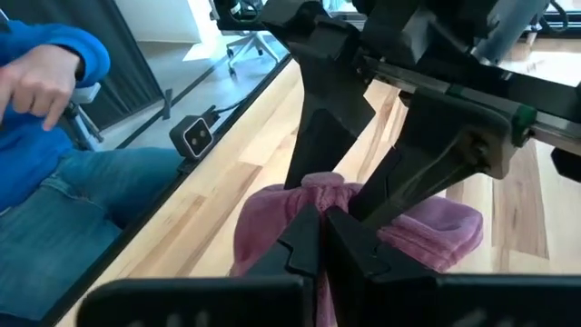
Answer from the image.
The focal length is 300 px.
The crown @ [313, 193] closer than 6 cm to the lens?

no

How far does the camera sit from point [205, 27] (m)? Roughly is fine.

3.03 m

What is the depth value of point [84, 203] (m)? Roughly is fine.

0.61 m

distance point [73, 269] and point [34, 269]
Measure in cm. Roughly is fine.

7 cm

